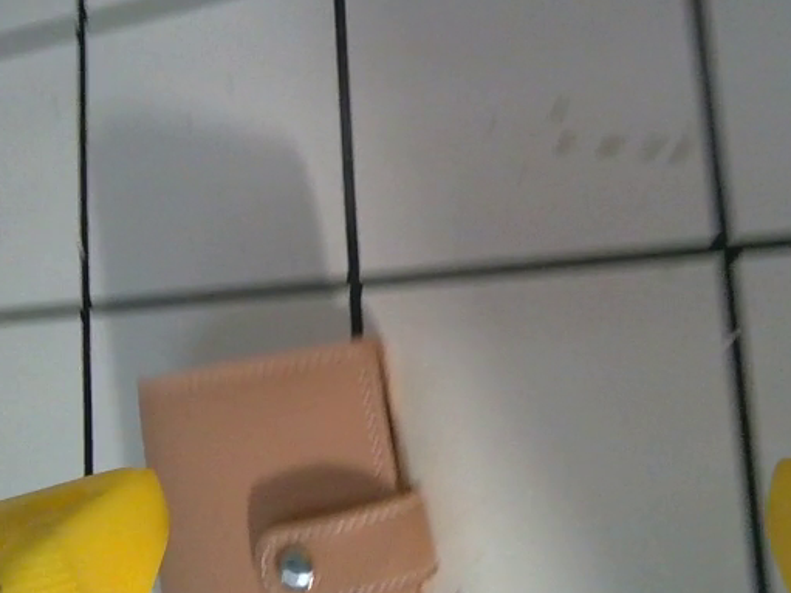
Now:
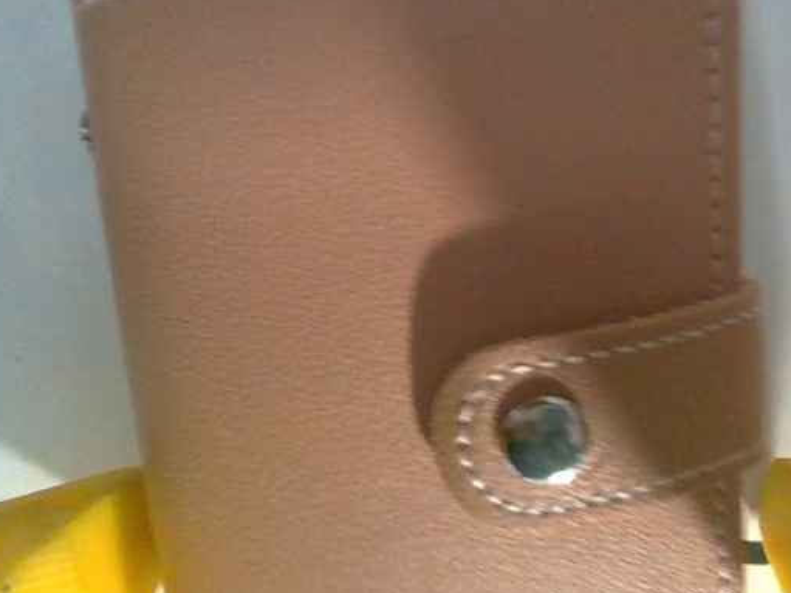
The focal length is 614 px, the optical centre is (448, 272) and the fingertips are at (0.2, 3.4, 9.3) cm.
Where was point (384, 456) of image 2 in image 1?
[238, 577]
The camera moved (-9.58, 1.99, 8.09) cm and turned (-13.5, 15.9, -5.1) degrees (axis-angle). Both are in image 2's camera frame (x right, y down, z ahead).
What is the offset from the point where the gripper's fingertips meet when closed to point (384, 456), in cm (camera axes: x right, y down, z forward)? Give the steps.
In image 1: (238, 577)
Lens distortion: small
Corrected for the turn = (238, 577) rotated by (13.5, -15.9, 5.1) degrees = (28, 415)
Shift in x = 28 - 384 = -356 px
Pixels from centre = 28 - 448 = -420 px
Depth = (focal length * move right - pixels from centre * move ahead) / shift = (614 * (-9.58) - (-420) * 8.09) / (-356) = (-5882.12 - (-3397.8)) / (-356) = -2484.32 / (-356) = 7.0 cm
Right of the camera = (x - centre x) * depth / focal length = (384 - 448) * 7.0 / 614 = -0.7 cm
Down from the camera = (y - centre y) * depth / focal length = (456 - 272) * 7.0 / 614 = 2.1 cm
From the fingertips = (right, down, depth) - fingertips = (-0.7, 2.1, 7.0) - (0.2, 3.4, 9.3) = (-0.9, -1.3, -2.3) cm
Between the fingers? no
